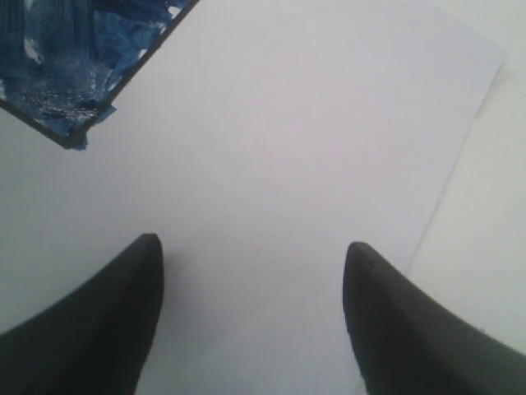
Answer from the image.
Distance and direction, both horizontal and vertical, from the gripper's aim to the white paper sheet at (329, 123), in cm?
2.7 cm right, 3.7 cm up
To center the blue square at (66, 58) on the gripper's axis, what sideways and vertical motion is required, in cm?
6.9 cm left, 6.1 cm up
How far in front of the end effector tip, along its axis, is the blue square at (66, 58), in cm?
5.1 cm
